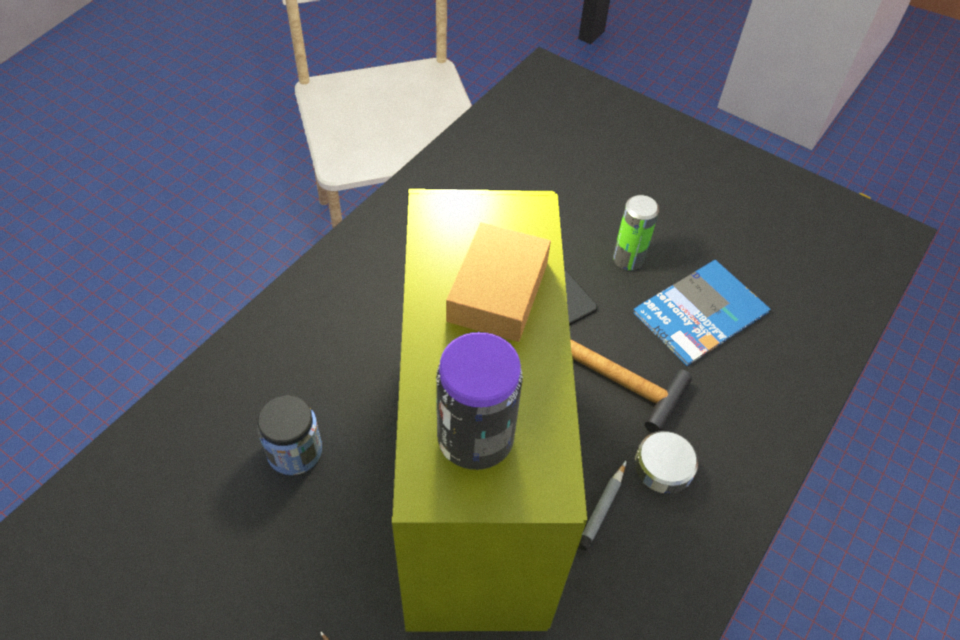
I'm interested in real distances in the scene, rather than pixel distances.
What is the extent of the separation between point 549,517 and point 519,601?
0.23m

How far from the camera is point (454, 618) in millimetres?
1032

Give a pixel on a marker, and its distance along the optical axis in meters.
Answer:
(601, 510), 1.162 meters

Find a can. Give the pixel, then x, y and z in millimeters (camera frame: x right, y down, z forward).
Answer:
(635, 232), at (250, -141, 1357)

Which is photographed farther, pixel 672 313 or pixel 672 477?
pixel 672 313

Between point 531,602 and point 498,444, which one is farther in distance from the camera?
point 531,602

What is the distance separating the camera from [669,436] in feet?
3.98

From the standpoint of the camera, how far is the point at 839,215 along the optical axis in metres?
1.53

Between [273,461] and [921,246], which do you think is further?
[921,246]

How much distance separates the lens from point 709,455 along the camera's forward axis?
123.5cm

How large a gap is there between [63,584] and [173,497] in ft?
0.55

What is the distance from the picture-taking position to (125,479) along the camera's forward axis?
3.877ft

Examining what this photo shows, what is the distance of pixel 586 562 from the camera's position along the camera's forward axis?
3.721 ft

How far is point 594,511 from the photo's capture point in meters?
1.16

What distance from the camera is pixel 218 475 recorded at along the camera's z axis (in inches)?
46.86

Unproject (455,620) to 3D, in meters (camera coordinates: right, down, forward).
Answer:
(-0.030, 0.369, 1.039)

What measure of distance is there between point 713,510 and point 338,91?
154.4 cm

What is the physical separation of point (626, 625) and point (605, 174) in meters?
0.82

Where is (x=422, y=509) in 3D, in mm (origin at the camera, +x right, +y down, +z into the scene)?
(-54, 180, 800)
